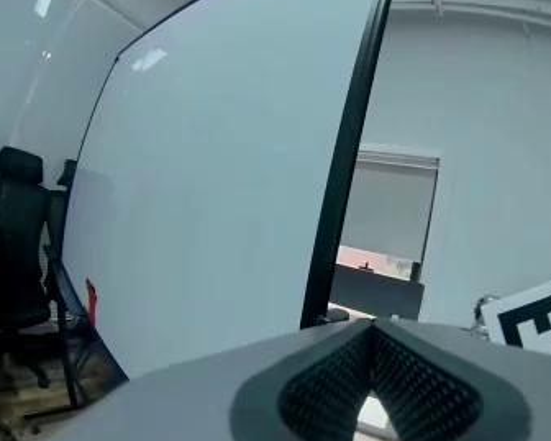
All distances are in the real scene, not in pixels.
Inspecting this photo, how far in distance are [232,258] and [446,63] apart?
1.731 meters

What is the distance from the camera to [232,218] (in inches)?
11.05

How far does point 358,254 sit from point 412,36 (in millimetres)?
1593

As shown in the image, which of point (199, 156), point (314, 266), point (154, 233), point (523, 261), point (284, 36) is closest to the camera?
point (314, 266)

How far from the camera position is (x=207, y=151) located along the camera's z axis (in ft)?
1.081

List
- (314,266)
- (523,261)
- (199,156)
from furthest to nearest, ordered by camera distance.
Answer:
(523,261)
(199,156)
(314,266)

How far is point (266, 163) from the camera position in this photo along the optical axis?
0.847 feet

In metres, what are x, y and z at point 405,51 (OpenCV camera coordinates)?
(0.812, -1.174, 1.296)

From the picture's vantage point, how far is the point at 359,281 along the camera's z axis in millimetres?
1296

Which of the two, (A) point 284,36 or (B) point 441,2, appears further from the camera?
(B) point 441,2

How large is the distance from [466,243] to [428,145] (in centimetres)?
61.5

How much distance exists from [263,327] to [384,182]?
1407 mm

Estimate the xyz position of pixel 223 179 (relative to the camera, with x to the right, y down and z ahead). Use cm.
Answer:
(-6.1, -4.7, 29.9)

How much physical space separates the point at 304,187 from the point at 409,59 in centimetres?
169.8

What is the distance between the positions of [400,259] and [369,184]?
1.712 ft

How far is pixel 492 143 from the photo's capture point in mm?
956

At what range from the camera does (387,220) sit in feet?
4.572

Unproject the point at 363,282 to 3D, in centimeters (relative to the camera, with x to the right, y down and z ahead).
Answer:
(46.0, 35.2, 128.5)

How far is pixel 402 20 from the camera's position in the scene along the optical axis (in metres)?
1.318

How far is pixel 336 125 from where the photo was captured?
0.210m

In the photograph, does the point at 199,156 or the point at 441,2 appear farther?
the point at 441,2

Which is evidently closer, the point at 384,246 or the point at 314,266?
the point at 314,266

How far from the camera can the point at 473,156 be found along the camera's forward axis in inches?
40.37
